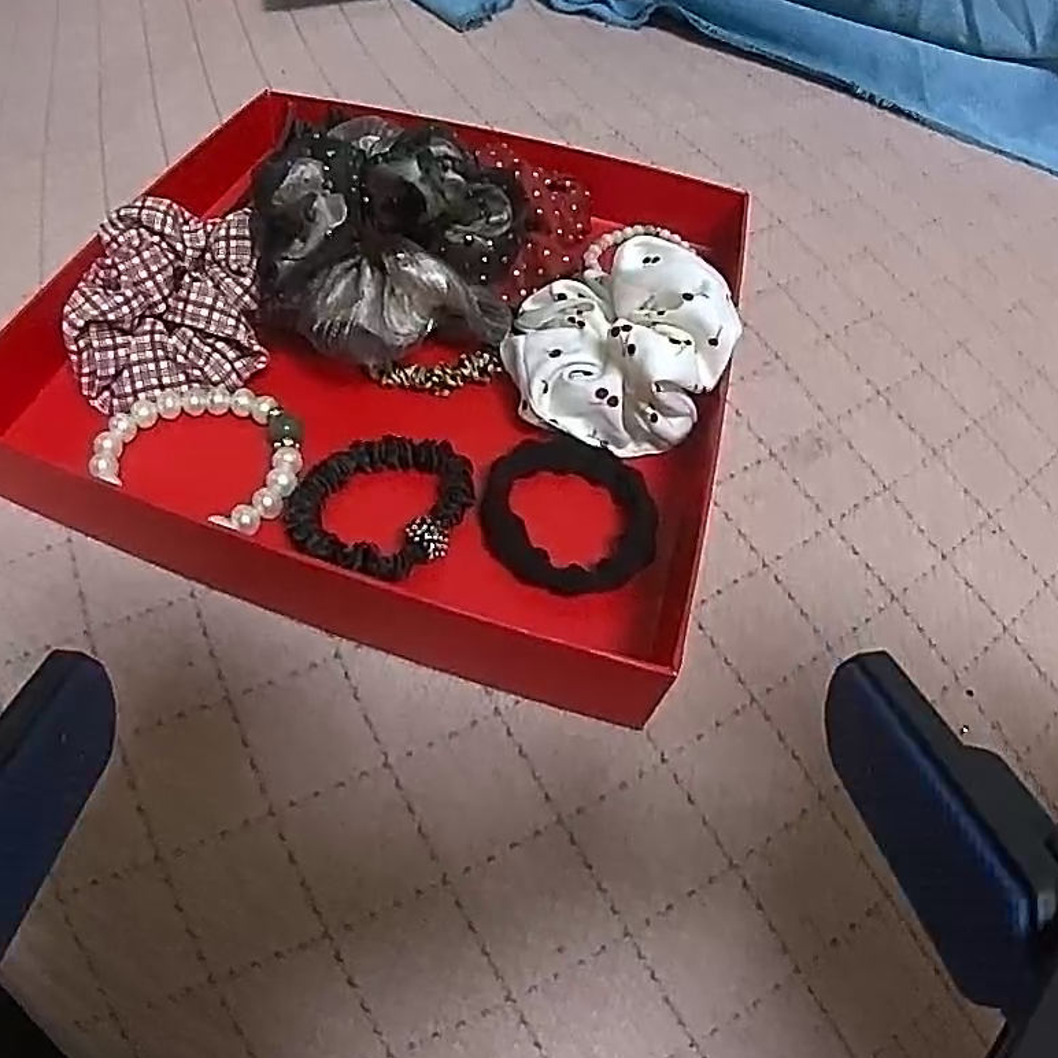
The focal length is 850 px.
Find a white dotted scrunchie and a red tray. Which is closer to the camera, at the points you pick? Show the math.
White dotted scrunchie: at (626, 347), depth ≈ 25.9 cm
Red tray: at (318, 587), depth ≈ 21.6 cm
Depths: 21.6 < 25.9
Closer: red tray
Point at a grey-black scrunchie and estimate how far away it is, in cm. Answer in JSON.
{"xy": [373, 237], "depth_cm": 27.6}
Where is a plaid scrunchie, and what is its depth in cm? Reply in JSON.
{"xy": [167, 313], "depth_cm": 28.3}
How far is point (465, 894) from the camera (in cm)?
18.5
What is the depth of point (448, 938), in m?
0.18
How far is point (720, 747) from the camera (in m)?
0.21
